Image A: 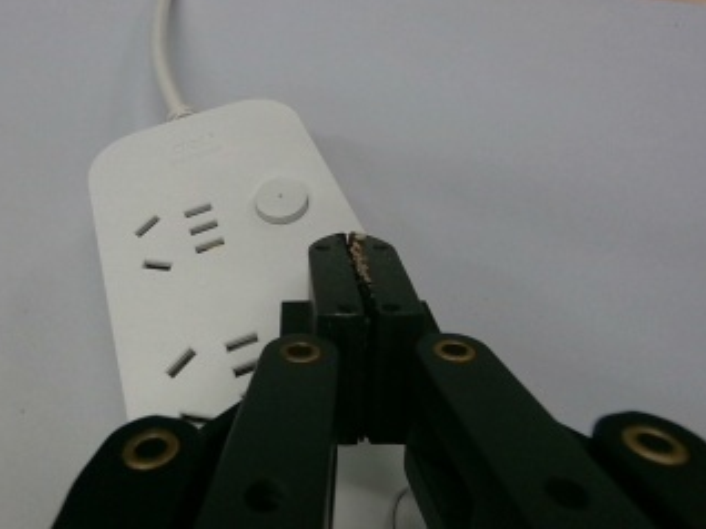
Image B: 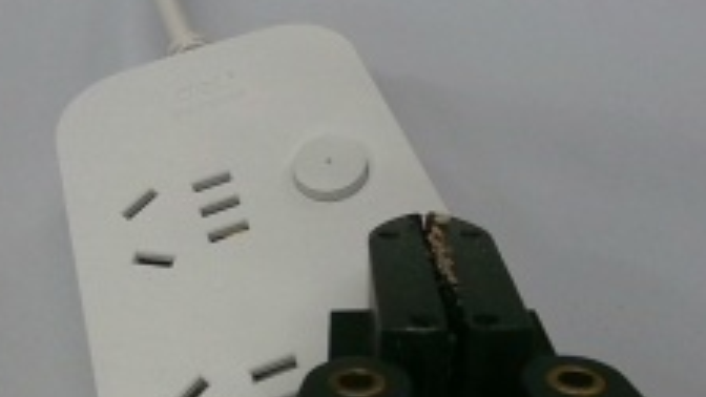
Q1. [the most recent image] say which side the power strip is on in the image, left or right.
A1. left

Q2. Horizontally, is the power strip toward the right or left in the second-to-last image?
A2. left

